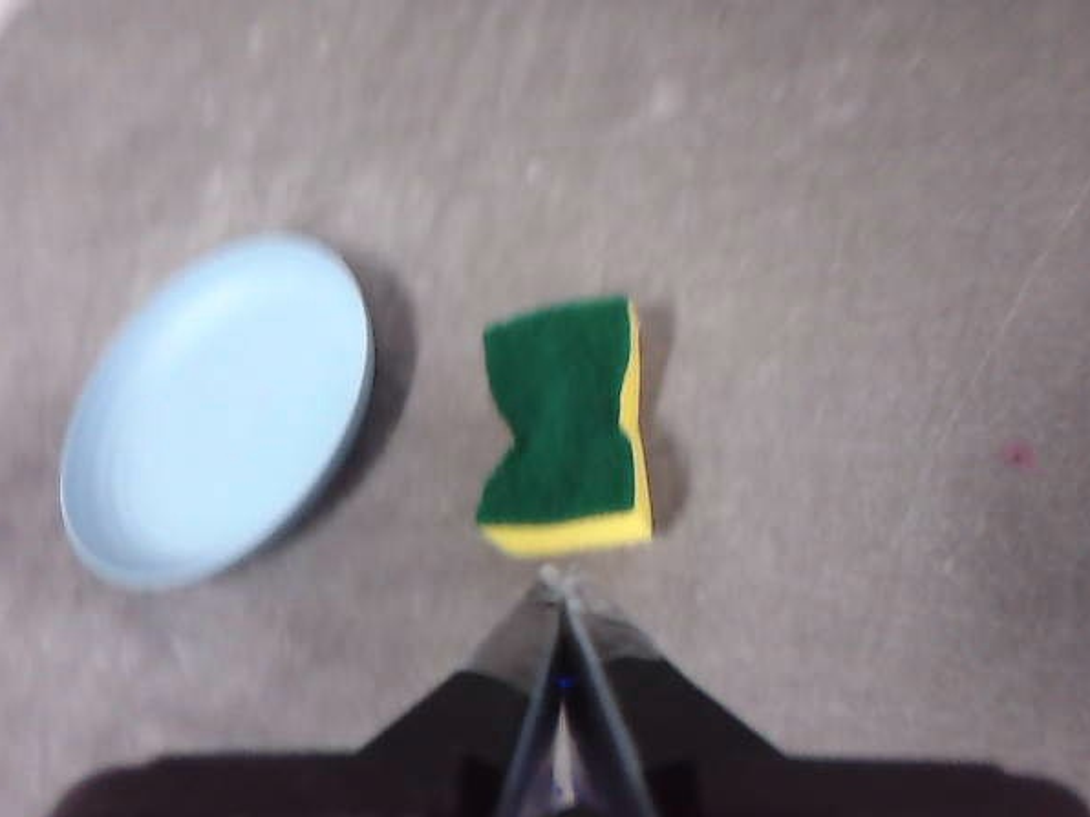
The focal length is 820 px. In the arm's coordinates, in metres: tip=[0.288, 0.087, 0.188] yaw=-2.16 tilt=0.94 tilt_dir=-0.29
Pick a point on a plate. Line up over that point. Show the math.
Plate: at (224, 406)
Going straight down, the gripper lands at: (759, 754)
Offset right in the image ≈ -0.266 m
Offset up in the image ≈ 0.189 m
Image right, in the arm's axes = (cos(yaw), sin(yaw)) = (cos(-2.16), sin(-2.16)) = (-0.556, -0.831)
Image up, in the arm's axes = (-sin(yaw), cos(yaw)) = (0.831, -0.556)
Move = offset right × image right + offset up × image up = -0.266 × (-0.556, -0.831) + 0.189 × (0.831, -0.556) = (0.305, 0.116) m
Target = tip + move = (0.288, 0.087) + (0.305, 0.116) = (0.593, 0.203) m
Length of the move = √(0.305² + 0.116²) = 0.326 m
Lined up to begin with (within 0.02 m)? 0.326 ≥ 0.02, so no
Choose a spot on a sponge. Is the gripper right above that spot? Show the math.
Sponge: at (564, 492)
Going straight down, the gripper lands at: (759, 754)
Offset right in the image ≈ -0.056 m
Offset up in the image ≈ 0.090 m
Image right, in the arm's axes = (cos(yaw), sin(yaw)) = (cos(-2.16), sin(-2.16)) = (-0.556, -0.831)
Image up, in the arm's axes = (-sin(yaw), cos(yaw)) = (0.831, -0.556)
Move = offset right × image right + offset up × image up = -0.056 × (-0.556, -0.831) + 0.090 × (0.831, -0.556) = (0.106, -0.004) m
Target = tip + move = (0.288, 0.087) + (0.106, -0.004) = (0.394, 0.083) m
Length of the move = √(0.106² + (-0.004)²) = 0.106 m
Lined up (within 0.02 m)? 0.106 ≥ 0.02, so no
